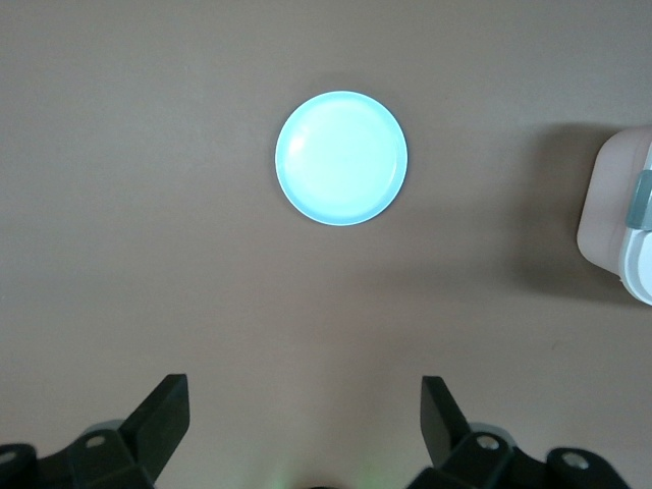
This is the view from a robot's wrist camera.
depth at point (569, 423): 65.4 centimeters.
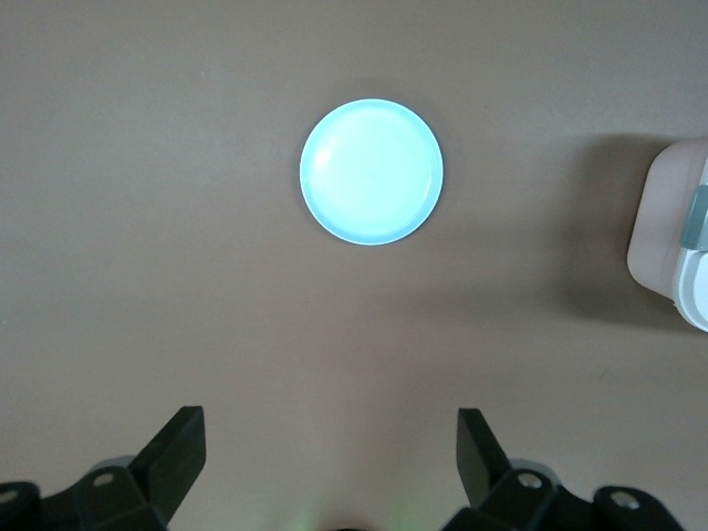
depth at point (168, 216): 58.7 centimeters.
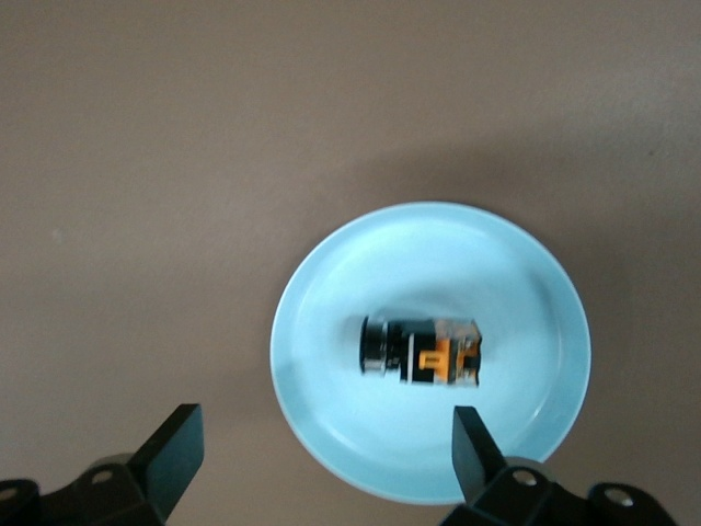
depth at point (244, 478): 29.5 centimeters.
